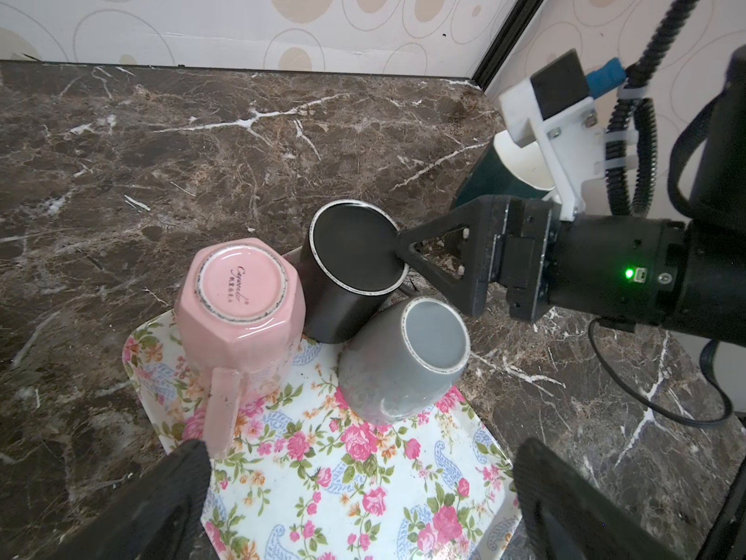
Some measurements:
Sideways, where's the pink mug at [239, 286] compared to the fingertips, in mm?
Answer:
left by 66
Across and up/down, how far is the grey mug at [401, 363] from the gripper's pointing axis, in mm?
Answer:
right by 29, then down by 50
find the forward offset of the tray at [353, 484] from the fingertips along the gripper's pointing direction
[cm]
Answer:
9.1
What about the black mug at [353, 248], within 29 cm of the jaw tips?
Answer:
Yes.
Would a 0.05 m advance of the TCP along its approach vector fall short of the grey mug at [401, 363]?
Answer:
Yes.
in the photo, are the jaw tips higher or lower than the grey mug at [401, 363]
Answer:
Lower.
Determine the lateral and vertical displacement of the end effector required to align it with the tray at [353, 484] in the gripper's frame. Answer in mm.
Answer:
left by 4, then down by 155
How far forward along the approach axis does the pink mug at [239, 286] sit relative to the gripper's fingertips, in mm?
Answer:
95
